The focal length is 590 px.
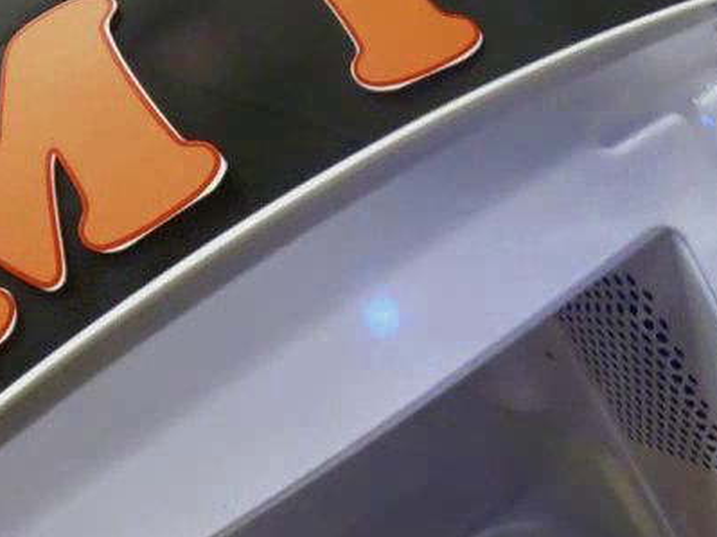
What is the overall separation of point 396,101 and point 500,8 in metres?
0.192

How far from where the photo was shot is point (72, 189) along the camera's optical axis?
0.489 meters

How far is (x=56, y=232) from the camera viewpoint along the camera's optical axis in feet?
1.583

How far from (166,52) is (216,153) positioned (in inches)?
5.45

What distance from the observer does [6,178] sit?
47.9 cm

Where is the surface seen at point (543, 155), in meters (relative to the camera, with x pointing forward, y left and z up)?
(0.071, -0.024, 0.017)

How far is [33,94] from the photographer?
1.611ft

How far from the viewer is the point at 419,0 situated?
560 mm

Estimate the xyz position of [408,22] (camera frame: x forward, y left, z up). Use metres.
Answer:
(0.555, -0.047, 0.295)

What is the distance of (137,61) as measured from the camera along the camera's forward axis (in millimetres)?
510

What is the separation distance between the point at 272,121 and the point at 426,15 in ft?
0.704

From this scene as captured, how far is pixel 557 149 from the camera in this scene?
0.234 feet

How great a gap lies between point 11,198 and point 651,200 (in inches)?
21.83

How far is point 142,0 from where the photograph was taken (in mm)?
518

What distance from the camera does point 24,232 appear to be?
477 millimetres

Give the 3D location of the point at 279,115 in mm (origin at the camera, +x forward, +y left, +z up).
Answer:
(524, 75, 164)
